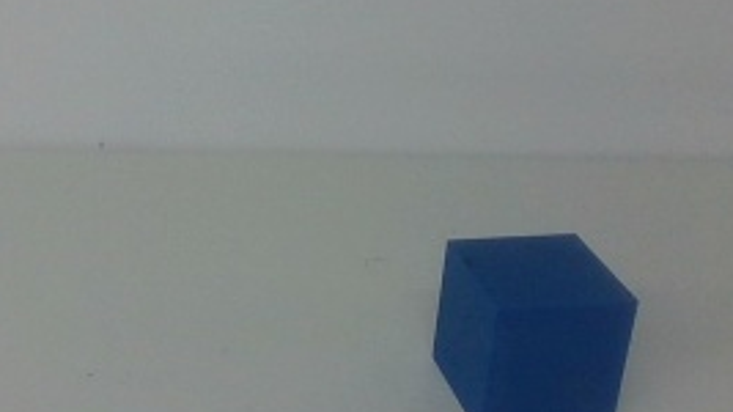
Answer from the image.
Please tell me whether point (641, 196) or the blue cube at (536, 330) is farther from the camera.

Point (641, 196).

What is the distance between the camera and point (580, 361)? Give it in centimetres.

44.0 centimetres.

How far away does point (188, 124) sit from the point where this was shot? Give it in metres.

0.662 metres.

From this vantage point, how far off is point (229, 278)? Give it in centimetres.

54.3 centimetres.

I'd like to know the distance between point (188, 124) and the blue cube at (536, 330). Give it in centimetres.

29.3 centimetres.

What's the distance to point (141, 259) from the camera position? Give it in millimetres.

553 millimetres.

